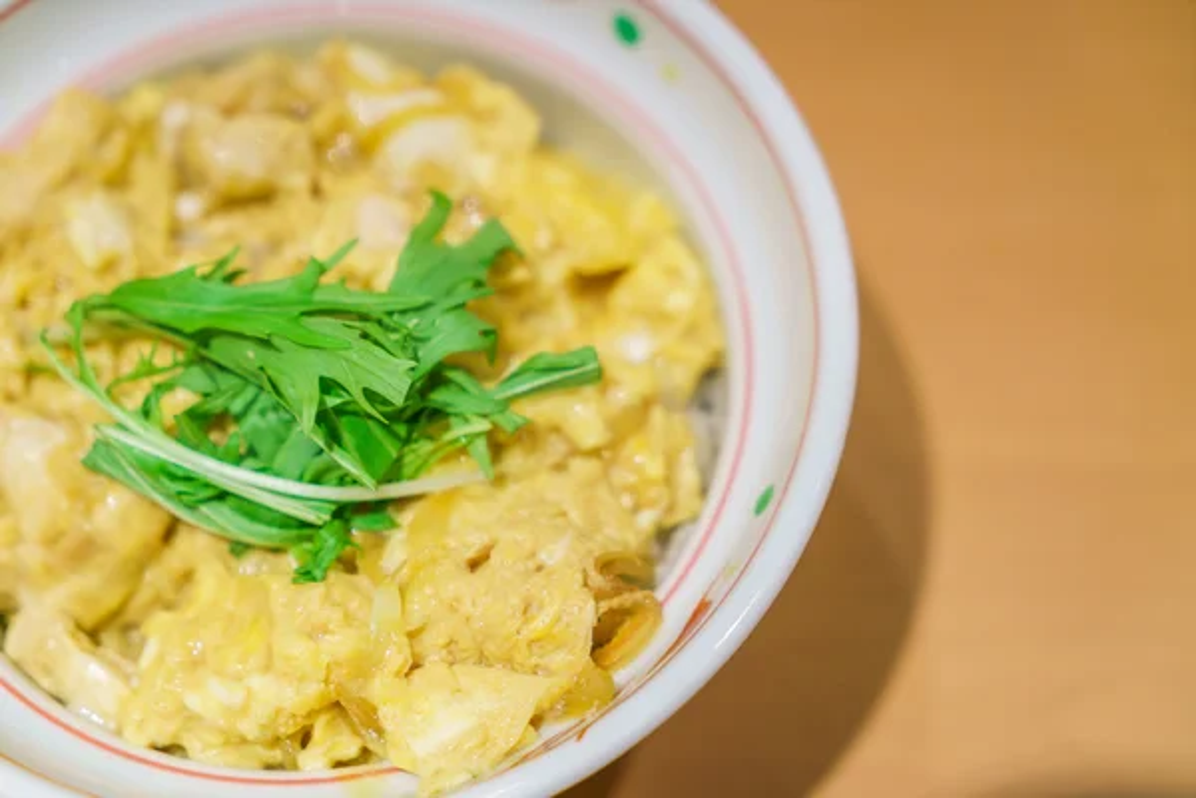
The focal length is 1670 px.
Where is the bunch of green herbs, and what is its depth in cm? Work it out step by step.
Location: (309, 390)
Endpoints: (98, 425), (593, 350)
Apparent span = √((593 − 98)² + (425 − 350)²) = 501 px
Real span ≈ 7.4 cm
Depth = focal length × real span ÷ apparent span = 1670 × 7.4 ÷ 501 = 24.7 cm
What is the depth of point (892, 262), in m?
0.316
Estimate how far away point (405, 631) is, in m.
0.234
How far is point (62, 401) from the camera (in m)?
0.257
